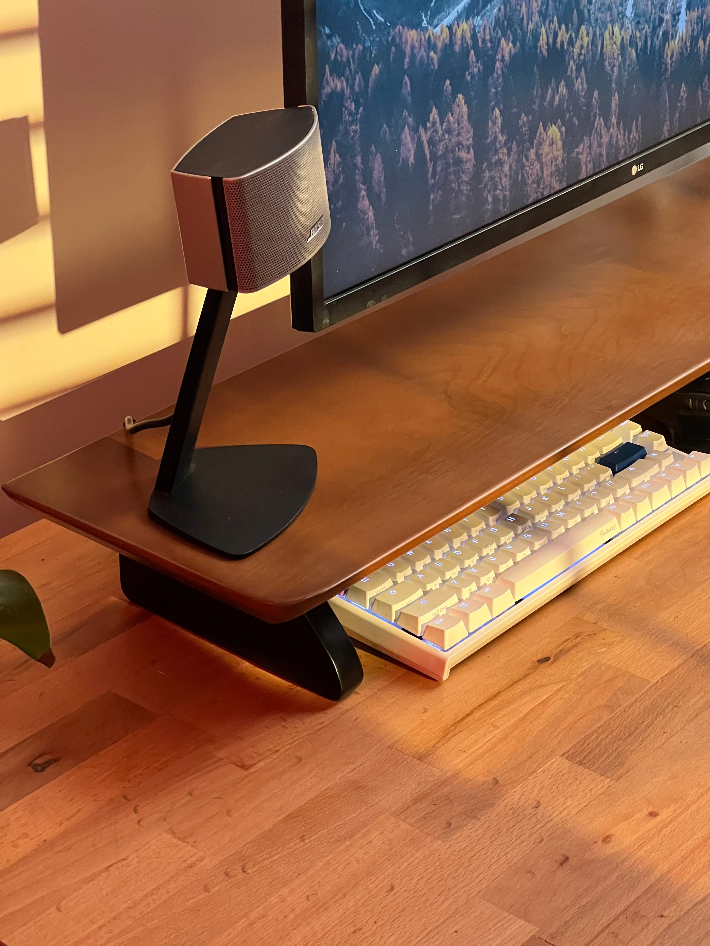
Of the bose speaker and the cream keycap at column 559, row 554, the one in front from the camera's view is the bose speaker.
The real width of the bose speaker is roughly 4.0 inches.
